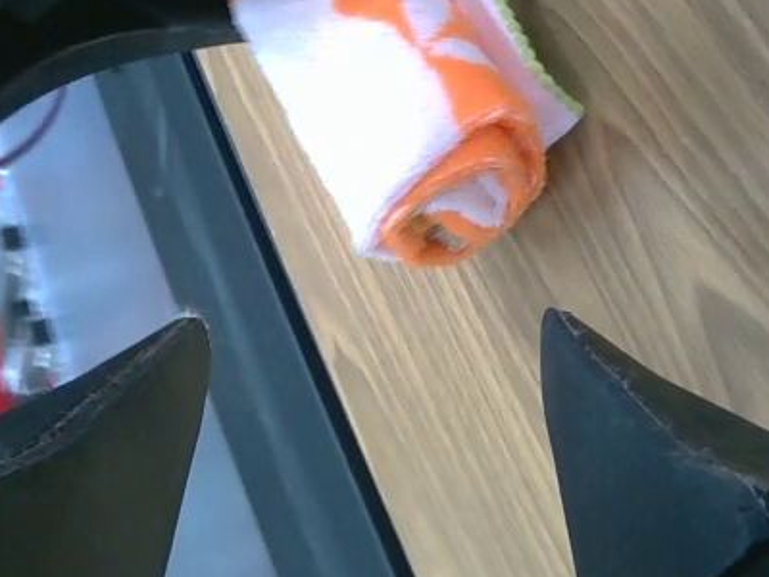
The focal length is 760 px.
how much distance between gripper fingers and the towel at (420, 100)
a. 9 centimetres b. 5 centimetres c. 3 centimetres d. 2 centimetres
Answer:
b. 5 centimetres
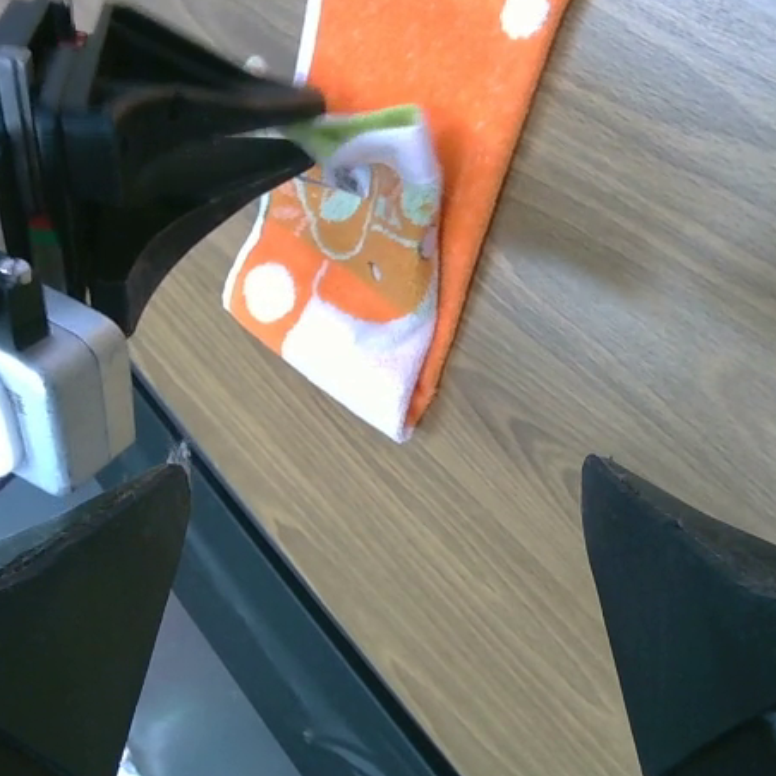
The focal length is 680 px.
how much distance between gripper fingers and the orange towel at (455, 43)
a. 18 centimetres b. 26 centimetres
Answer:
a. 18 centimetres
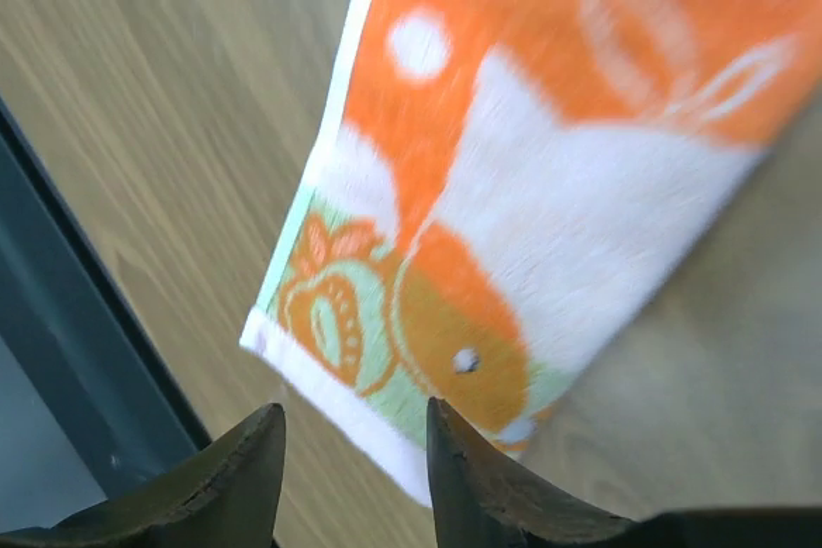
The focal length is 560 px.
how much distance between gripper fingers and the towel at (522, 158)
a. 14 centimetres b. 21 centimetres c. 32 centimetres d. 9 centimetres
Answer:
d. 9 centimetres
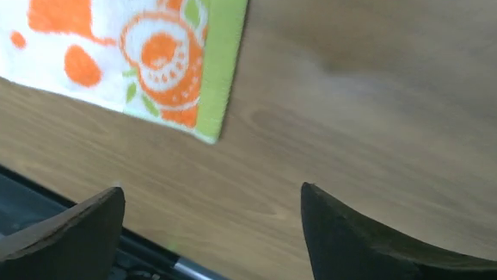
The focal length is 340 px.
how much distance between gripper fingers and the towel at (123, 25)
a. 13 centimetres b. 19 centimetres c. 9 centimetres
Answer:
a. 13 centimetres
